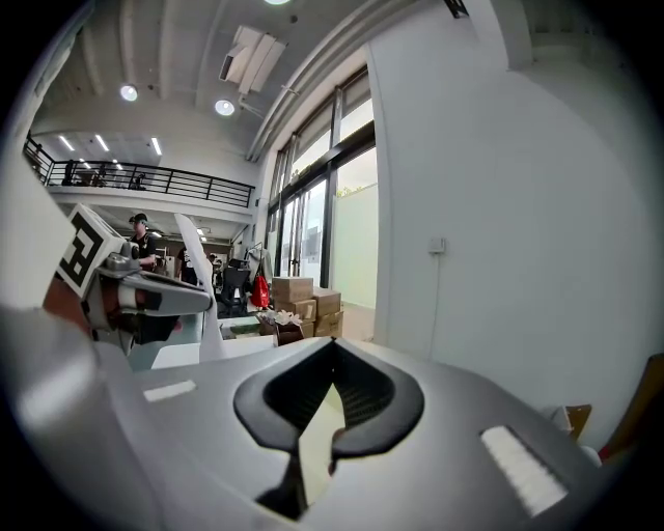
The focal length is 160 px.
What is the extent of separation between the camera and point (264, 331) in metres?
1.048

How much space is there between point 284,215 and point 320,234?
1.385 m

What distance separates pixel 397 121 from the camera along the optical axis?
90.8cm

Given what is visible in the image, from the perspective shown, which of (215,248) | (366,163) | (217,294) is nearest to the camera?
(366,163)

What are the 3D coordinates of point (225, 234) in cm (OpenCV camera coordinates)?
(-389.9, -93.4, 490.4)

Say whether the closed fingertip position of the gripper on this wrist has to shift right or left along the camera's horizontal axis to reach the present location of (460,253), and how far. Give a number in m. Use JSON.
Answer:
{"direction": "right", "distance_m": 0.614}

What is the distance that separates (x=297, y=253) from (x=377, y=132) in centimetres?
189.1

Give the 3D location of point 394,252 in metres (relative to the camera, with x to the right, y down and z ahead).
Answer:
(0.363, -0.052, 0.916)

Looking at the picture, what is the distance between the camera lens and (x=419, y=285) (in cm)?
78.6

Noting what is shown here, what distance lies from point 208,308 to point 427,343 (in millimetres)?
937

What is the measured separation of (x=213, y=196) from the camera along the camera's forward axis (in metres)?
3.612

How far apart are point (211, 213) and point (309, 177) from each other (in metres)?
3.304

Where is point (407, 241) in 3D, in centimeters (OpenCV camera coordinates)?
(42.1, -11.6, 86.2)

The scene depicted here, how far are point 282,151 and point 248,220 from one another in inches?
87.59

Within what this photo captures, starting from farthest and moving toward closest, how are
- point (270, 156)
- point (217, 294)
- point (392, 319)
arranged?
point (270, 156) → point (217, 294) → point (392, 319)

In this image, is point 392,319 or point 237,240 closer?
point 392,319

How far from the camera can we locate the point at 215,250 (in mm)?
4884

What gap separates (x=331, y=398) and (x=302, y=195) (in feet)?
8.725

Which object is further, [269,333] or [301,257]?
[301,257]

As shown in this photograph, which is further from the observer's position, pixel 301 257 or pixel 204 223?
pixel 204 223

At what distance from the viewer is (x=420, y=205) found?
80.8cm

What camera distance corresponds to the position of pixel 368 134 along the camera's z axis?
1388mm

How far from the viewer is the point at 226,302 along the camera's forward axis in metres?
2.211

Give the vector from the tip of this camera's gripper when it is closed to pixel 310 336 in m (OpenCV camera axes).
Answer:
(-0.178, 0.524, 1.015)

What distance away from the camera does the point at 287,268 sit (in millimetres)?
2666

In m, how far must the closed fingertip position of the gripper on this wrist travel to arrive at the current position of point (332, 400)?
0.376

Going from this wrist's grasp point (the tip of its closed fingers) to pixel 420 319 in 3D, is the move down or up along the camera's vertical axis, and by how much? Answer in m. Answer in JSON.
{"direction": "down", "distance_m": 0.267}
